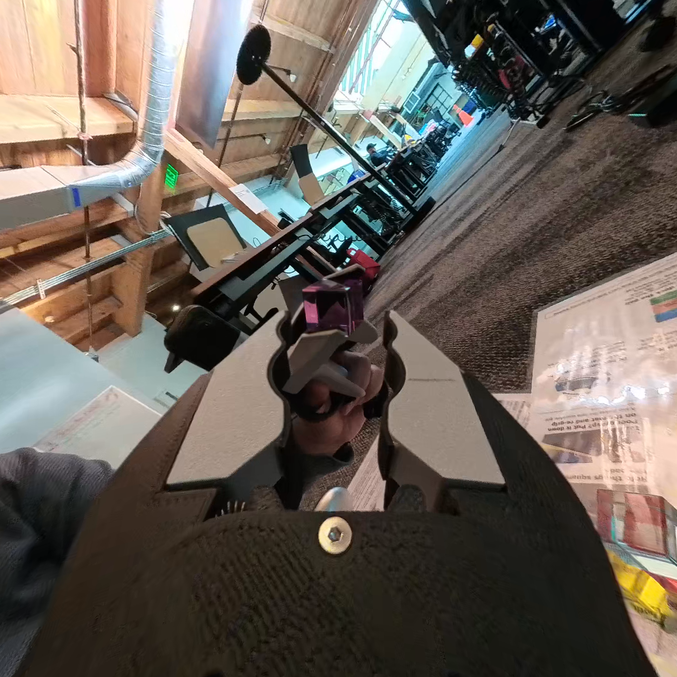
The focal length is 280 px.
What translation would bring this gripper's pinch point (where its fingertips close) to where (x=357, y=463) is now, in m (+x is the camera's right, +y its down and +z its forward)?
(0.041, 0.277, 0.446)

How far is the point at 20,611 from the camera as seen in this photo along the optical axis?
0.863ft

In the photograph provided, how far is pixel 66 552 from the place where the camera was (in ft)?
0.990

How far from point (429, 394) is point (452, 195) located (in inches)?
90.88

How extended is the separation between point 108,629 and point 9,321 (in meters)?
4.744

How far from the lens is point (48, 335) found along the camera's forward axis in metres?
3.279

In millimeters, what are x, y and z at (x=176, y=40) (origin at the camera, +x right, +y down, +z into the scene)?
(-1433, -2628, 2506)

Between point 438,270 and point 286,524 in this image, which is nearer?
point 286,524

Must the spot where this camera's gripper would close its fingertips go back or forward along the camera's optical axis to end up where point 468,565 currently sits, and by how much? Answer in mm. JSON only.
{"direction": "back", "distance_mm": 107}

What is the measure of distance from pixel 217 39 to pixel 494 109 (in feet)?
13.141

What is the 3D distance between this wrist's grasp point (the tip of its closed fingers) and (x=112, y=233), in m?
5.696

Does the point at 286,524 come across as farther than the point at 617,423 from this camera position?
No

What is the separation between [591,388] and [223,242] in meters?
1.801

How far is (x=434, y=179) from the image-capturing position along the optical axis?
489.7 cm

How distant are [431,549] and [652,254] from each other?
0.499 m

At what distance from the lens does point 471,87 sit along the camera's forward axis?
13.136ft

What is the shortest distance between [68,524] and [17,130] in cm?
373.5

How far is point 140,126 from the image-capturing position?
2.960m

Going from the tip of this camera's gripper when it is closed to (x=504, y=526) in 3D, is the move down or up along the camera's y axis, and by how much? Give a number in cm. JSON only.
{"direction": "down", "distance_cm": 5.0}

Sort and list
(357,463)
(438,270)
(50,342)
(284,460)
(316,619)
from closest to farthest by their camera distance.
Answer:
(316,619), (284,460), (357,463), (438,270), (50,342)

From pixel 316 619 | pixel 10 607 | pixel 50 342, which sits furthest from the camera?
pixel 50 342

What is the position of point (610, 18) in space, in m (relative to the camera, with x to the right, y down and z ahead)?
(1.029, -1.210, 1.074)

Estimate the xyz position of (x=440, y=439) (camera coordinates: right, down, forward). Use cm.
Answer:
(2.6, 2.6, 7.2)

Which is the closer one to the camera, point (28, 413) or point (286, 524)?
point (286, 524)

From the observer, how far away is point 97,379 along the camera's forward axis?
3344mm

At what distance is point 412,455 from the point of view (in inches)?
2.66

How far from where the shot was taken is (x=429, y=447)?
70 mm
